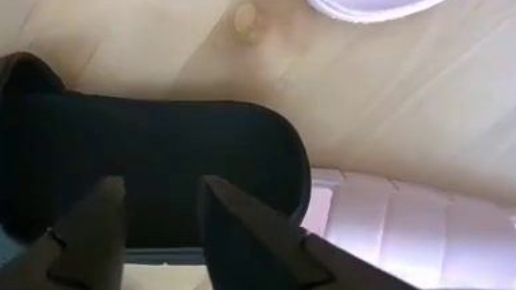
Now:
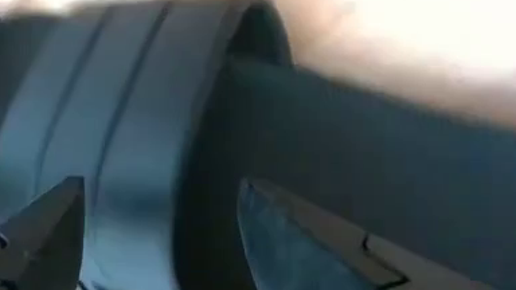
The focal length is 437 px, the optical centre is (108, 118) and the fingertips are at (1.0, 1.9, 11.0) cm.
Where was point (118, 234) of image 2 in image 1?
out of view
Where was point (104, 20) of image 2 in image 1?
out of view
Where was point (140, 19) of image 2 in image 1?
out of view
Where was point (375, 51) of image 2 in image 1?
[115, 73]
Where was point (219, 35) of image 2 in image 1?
out of view
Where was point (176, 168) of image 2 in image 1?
out of view
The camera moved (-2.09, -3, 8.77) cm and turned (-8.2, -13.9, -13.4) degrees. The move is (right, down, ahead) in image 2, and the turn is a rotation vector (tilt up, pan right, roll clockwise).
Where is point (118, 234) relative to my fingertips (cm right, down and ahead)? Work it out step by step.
Same point in image 1: out of view, so can't triangulate
Depth by eye ≈ 12.1 cm
Right of the camera = (x - centre x) * depth / focal length = (118 - 108) * 12.1 / 437 = 0.3 cm
Down from the camera = (y - centre y) * depth / focal length = (234 - 118) * 12.1 / 437 = 3.2 cm
From the fingertips = (right, down, depth) - fingertips = (0.3, 3.2, 12.1) - (1.0, 1.9, 11.0) = (-0.7, 1.3, 1.1) cm
Would the fingertips close on that exact spot? maybe
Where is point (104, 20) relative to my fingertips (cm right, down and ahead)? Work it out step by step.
Same point in image 1: out of view, so can't triangulate
Depth by eye ≈ 14.4 cm
Right of the camera = (x - centre x) * depth / focal length = (104 - 108) * 14.4 / 437 = -0.1 cm
Down from the camera = (y - centre y) * depth / focal length = (20 - 118) * 14.4 / 437 = -3.2 cm
From the fingertips = (right, down, depth) - fingertips = (-0.1, -3.2, 14.4) - (1.0, 1.9, 11.0) = (-1.1, -5.1, 3.4) cm
Would the fingertips close on that exact spot? no
